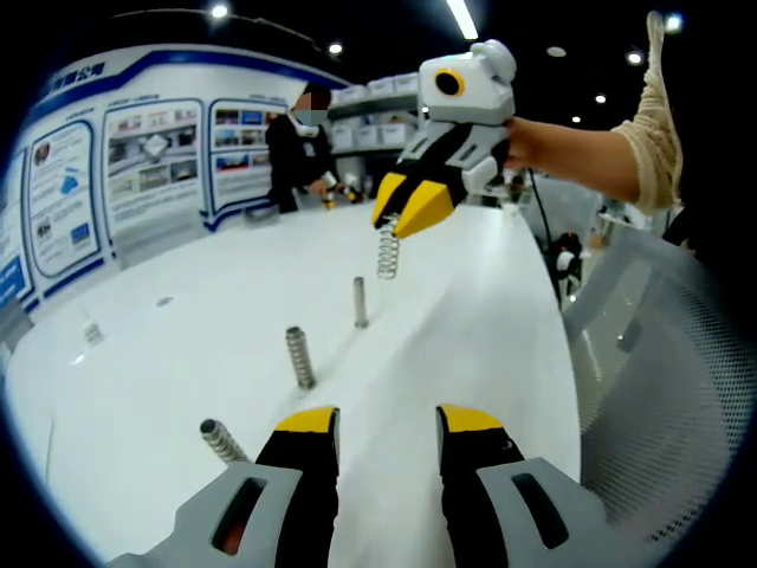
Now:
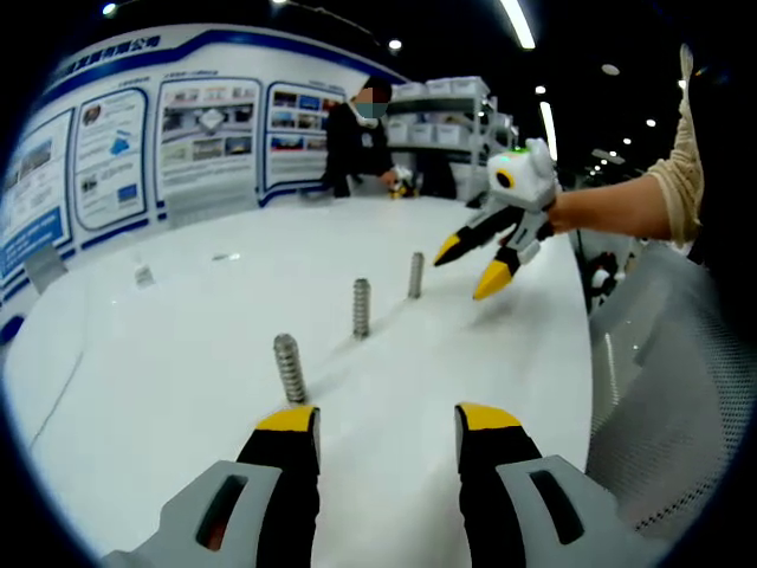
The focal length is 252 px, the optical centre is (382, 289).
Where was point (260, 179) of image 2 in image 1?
[209, 202]
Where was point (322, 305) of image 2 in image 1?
[264, 352]
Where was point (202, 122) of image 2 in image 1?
[147, 150]
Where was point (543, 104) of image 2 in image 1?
hidden
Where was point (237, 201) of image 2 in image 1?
[185, 230]
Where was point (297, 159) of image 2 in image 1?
[243, 177]
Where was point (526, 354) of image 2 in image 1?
[498, 378]
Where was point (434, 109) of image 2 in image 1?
[378, 110]
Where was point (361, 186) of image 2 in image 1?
[307, 197]
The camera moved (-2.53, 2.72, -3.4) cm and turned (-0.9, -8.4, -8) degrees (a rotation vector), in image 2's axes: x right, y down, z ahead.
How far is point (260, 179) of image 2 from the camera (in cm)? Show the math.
In image 1: (209, 202)
Lens distortion: too large to triangulate
Depth by eye ~ 191.1 cm
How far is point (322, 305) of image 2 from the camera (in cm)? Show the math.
In image 1: (264, 352)
Lens distortion: too large to triangulate
Depth by eye ~ 28.8 cm
